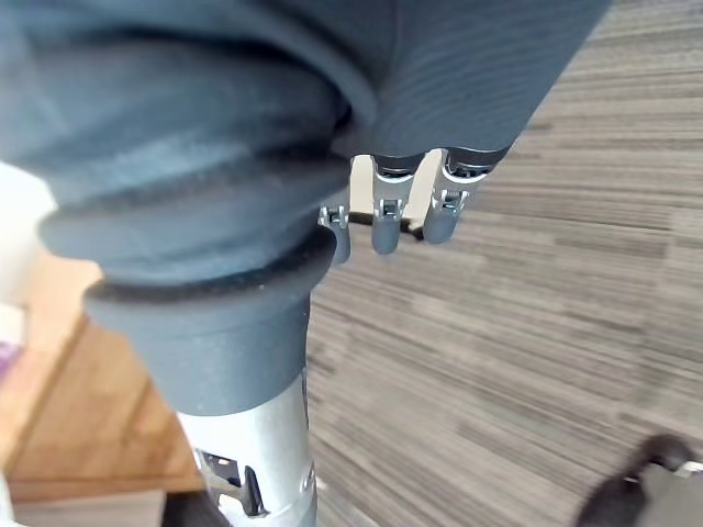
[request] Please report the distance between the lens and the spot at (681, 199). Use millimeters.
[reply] 497 mm
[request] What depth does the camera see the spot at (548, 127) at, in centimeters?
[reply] 62.9 cm
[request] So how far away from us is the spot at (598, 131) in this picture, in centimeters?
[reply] 58.5 cm
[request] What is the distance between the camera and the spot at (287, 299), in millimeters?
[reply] 64 mm
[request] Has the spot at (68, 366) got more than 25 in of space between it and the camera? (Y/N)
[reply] N
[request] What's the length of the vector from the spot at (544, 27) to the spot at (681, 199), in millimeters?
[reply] 651 mm
